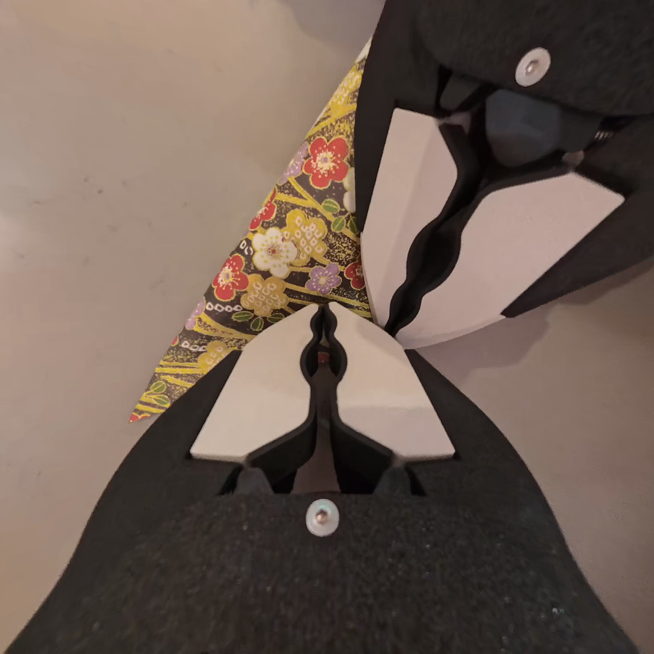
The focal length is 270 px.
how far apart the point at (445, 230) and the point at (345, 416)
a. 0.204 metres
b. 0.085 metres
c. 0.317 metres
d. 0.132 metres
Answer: b. 0.085 metres
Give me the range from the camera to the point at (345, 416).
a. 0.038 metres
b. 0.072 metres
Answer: b. 0.072 metres
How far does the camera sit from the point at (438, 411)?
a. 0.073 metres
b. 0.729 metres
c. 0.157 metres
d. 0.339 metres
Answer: a. 0.073 metres
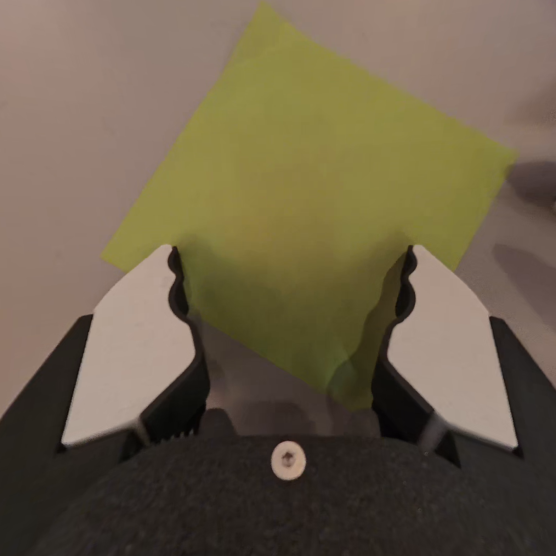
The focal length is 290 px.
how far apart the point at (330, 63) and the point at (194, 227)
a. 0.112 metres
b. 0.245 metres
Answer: a. 0.112 metres
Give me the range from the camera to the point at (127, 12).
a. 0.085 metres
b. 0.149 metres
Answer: b. 0.149 metres
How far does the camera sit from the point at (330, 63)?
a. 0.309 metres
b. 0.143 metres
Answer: b. 0.143 metres
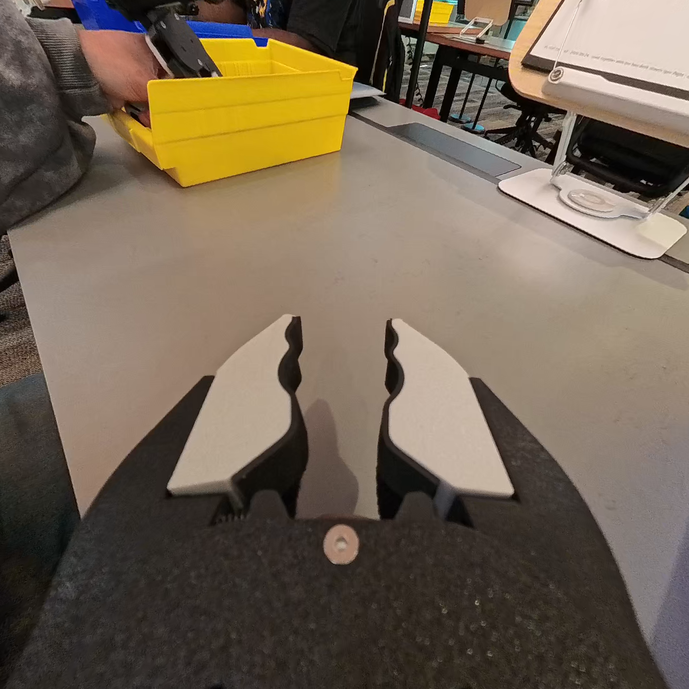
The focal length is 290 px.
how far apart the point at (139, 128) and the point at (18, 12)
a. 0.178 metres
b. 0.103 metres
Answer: b. 0.103 metres
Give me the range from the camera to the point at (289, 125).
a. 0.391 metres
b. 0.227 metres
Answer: a. 0.391 metres
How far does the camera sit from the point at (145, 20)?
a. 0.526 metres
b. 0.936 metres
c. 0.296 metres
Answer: c. 0.296 metres
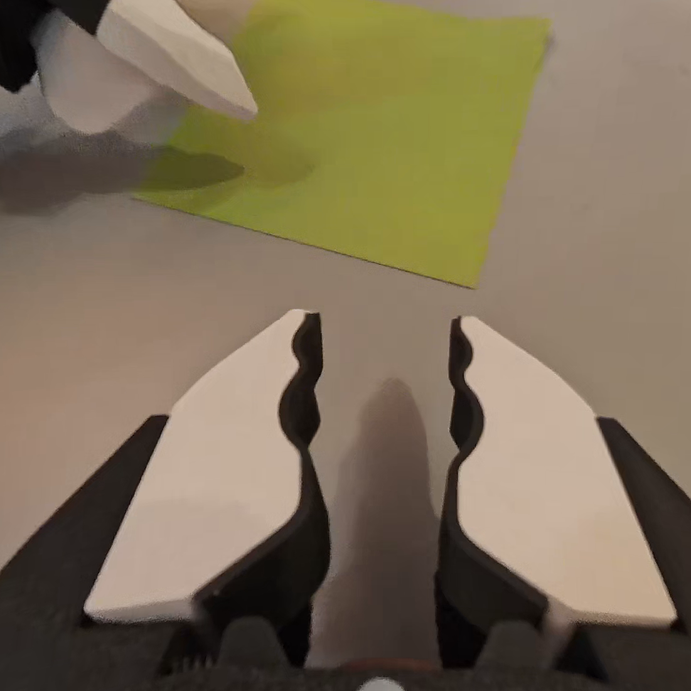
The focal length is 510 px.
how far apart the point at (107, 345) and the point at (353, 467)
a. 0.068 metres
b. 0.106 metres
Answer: b. 0.106 metres
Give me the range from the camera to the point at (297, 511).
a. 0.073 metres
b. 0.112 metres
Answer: a. 0.073 metres
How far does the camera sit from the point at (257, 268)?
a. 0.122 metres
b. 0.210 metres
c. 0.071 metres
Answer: b. 0.210 metres
